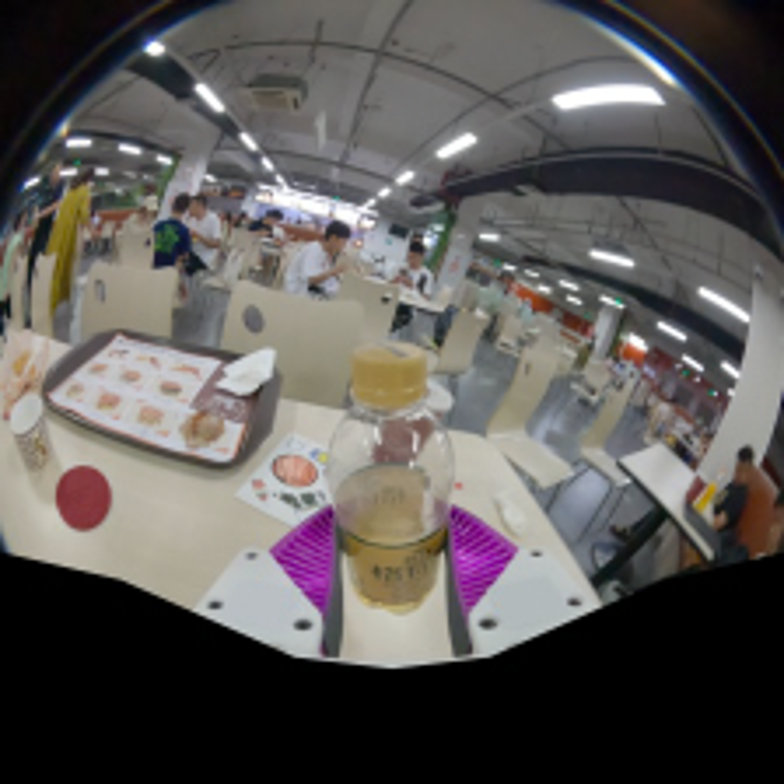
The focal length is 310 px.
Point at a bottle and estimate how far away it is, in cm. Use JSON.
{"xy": [390, 470], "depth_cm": 9.3}
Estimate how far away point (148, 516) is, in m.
0.203
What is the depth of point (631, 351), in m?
6.160
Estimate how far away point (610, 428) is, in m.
1.615
